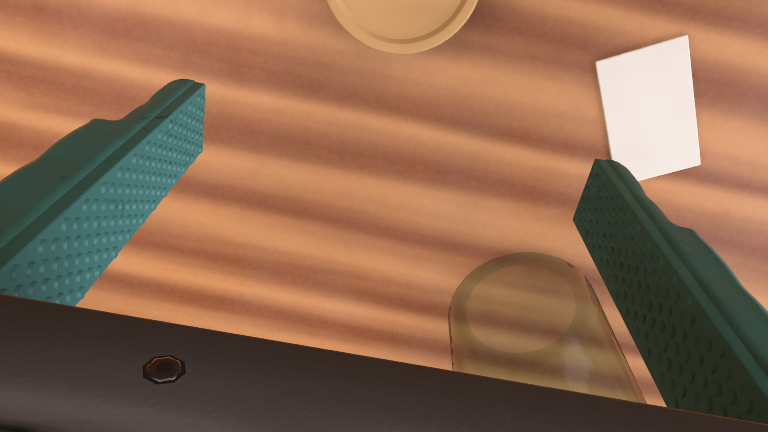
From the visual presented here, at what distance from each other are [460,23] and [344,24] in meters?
0.05

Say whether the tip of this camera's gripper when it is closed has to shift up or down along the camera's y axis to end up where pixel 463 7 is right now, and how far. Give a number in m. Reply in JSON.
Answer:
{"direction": "up", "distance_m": 0.074}

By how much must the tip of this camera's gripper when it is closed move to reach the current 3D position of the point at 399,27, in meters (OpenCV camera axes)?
(0.003, -0.067, 0.081)

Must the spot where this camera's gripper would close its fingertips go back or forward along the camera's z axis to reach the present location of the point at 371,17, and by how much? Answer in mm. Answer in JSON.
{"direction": "forward", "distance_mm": 80}

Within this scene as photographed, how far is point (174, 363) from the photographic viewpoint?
7.2cm

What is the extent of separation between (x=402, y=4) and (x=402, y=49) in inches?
0.79

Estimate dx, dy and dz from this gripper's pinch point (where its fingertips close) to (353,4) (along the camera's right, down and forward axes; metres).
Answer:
(-0.018, -0.077, 0.077)

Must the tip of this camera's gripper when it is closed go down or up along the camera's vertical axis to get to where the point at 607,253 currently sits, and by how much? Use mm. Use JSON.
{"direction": "down", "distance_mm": 32}

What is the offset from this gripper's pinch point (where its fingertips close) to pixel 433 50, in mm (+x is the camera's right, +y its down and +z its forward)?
(23, -72, 138)

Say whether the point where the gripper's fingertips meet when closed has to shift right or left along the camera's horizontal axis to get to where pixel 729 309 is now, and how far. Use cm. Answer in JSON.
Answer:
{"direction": "right", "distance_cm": 6.8}

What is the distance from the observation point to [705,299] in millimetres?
133

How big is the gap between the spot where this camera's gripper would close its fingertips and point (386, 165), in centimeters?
17.1

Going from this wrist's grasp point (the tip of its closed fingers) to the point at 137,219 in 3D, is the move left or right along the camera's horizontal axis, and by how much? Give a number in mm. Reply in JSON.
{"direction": "left", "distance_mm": 66}

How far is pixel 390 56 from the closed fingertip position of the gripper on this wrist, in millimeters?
156

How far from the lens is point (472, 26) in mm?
338

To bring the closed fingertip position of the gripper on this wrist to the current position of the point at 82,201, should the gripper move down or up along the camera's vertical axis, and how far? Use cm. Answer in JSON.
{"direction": "down", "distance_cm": 1.8}

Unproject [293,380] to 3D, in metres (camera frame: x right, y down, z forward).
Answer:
(-0.011, 0.020, 0.074)

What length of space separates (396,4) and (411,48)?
2.1 centimetres

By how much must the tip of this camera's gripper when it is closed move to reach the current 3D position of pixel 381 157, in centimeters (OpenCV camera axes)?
(-0.6, -1.5, 16.9)

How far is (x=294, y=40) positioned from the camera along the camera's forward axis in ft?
1.13
